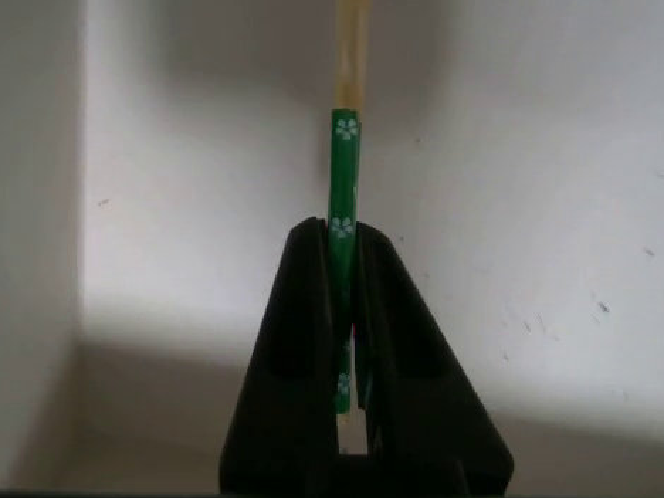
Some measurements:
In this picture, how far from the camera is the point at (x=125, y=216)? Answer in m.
0.177 m
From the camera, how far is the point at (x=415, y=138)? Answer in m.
0.175 m
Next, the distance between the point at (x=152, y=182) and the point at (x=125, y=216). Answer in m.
0.019 m
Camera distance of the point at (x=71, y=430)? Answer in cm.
20.5 cm
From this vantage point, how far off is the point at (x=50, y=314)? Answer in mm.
169 mm
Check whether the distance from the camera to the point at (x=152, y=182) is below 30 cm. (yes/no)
yes
